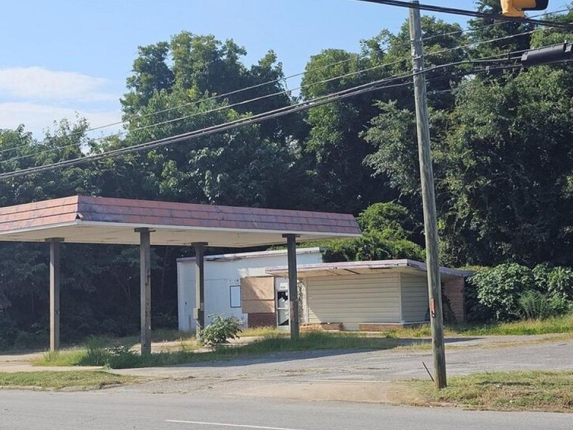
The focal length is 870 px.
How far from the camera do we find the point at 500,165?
4396 centimetres

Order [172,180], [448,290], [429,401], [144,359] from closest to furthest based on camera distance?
[429,401] < [144,359] < [448,290] < [172,180]

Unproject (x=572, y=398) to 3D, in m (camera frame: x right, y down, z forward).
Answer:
(4.73, 3.04, 14.50)

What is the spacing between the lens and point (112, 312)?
51.8 meters

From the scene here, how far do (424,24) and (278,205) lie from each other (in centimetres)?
1460

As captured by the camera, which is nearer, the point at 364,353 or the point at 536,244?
the point at 364,353

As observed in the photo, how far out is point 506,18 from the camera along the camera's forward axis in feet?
36.8

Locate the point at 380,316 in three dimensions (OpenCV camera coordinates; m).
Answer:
(4.15, 4.46, 38.44)

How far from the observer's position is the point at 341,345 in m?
31.2

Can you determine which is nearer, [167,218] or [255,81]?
[167,218]

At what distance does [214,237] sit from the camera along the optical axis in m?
32.5

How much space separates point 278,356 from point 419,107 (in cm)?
1384

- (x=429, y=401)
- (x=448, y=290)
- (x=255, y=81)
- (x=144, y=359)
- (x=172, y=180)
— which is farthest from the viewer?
(x=255, y=81)

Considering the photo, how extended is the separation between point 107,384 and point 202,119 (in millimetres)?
33208

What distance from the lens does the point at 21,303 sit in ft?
157

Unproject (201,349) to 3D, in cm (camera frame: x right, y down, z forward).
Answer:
(-309, 488, 3141)

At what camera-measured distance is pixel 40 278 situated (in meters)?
44.7

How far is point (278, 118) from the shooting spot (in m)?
62.5

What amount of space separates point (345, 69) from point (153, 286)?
19.7 metres

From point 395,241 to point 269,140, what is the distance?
649 inches

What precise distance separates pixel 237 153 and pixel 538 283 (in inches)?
810

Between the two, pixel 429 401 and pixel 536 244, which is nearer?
pixel 429 401

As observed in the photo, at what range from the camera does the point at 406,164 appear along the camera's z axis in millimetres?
47362
